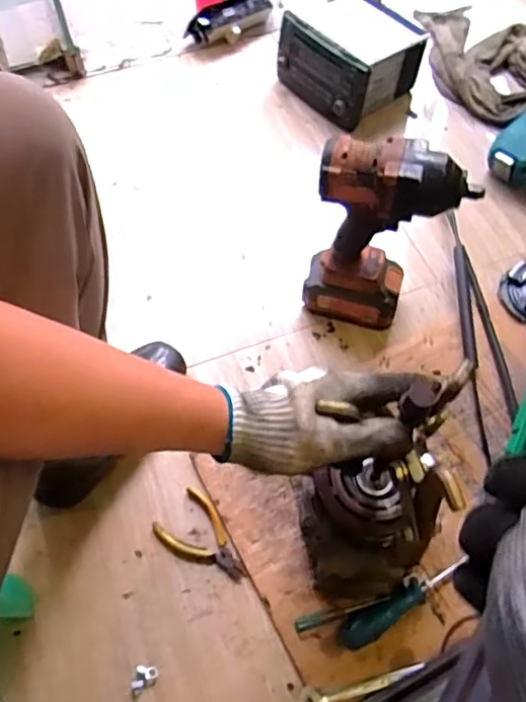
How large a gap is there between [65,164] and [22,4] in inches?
46.26

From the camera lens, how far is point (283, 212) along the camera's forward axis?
1.00 meters

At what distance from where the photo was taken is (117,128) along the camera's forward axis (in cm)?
106.6

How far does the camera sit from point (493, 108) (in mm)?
1054

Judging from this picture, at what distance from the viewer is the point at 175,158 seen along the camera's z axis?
3.403 ft

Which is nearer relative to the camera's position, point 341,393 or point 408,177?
point 341,393

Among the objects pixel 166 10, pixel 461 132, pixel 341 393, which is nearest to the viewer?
pixel 341 393

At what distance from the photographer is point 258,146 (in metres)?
1.07

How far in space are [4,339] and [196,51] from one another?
105.5cm

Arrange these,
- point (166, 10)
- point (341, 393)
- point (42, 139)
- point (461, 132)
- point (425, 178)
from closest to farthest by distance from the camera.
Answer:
point (42, 139), point (341, 393), point (425, 178), point (461, 132), point (166, 10)

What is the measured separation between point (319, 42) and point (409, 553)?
2.767 feet

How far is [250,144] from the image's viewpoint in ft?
3.51

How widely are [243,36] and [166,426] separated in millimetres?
1095

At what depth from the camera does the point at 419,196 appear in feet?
2.04

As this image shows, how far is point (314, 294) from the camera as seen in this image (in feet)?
2.67

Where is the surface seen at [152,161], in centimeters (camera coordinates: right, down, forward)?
(-19.5, -33.5, 103.2)

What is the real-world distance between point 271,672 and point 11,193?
0.54m

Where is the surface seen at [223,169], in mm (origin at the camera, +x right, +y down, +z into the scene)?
(-70, -321, 1038)

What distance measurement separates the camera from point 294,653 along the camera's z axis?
2.092 feet

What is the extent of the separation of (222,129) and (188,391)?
0.80 m

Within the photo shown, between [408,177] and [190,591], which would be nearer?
[408,177]

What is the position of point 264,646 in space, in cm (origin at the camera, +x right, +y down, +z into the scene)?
(0.1, 31.5, 65.1)
